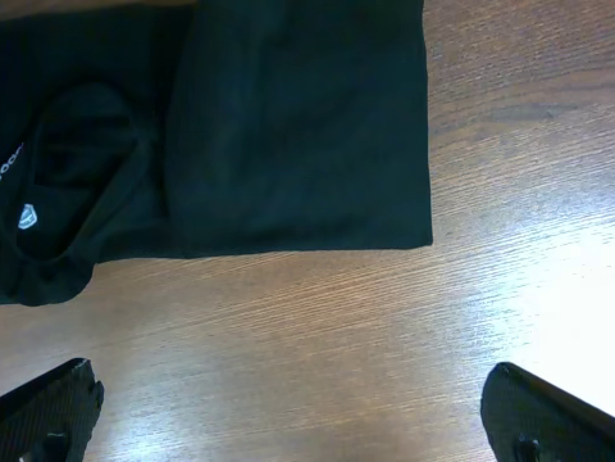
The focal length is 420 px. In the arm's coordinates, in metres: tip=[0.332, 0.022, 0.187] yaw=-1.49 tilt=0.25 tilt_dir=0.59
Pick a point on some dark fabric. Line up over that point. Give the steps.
Dark fabric: pixel (226, 113)
Going straight down, the gripper lands at: (324, 228)
Error right in the image ≈ -0.058 m
Error up in the image ≈ 0.070 m
Image right, in the arm's axes = (cos(yaw), sin(yaw)) = (cos(-1.49), sin(-1.49)) = (0.081, -0.997)
Image up, in the arm's axes = (-sin(yaw), cos(yaw)) = (0.997, 0.081)
Move = error right × image right + error up × image up = -0.058 × (0.081, -0.997) + 0.070 × (0.997, 0.081) = (0.065, 0.063) m
New position = tip + move = (0.332, 0.022) + (0.065, 0.063) = (0.397, 0.085) m
Distance to move = √(0.065² + 0.063²) = 0.091 m
Lined up already (within 0.02 m)? 0.091 ≥ 0.02, so no
